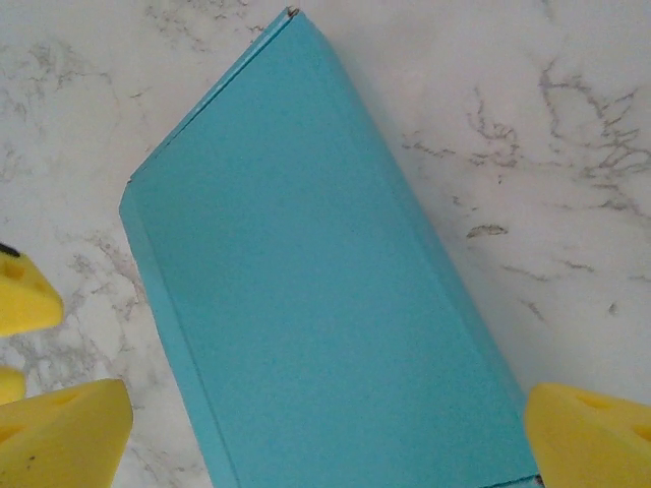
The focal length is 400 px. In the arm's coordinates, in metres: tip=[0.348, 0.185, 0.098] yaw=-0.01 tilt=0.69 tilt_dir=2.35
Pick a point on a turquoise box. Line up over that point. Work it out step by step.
Turquoise box: pixel (336, 360)
Spot straight below the gripper: (406, 355)
Offset right in the picture: about -0.028 m
Offset up in the picture: about -0.005 m
Picture right, in the arm's axes = (cos(yaw), sin(yaw)) = (cos(-0.01), sin(-0.01)) = (1.000, -0.010)
Picture up, in the arm's axes = (-sin(yaw), cos(yaw)) = (0.010, 1.000)
Move = offset right * picture right + offset up * picture up = -0.028 * (1.000, -0.010) + (-0.005) * (0.010, 1.000) = (-0.028, -0.005) m
Goal = tip + move = (0.348, 0.185) + (-0.028, -0.005) = (0.320, 0.180) m
Distance to move = sqrt((-0.028)^2 + (-0.005)^2) = 0.028 m
Lined up already (within 0.02 m)? 0.028 >= 0.02, so no
